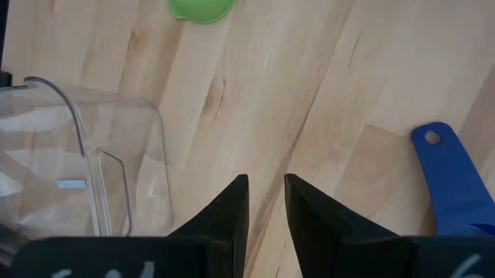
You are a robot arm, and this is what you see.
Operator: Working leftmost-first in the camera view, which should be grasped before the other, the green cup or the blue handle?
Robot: The green cup.
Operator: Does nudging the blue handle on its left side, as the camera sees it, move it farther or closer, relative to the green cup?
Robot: Farther.
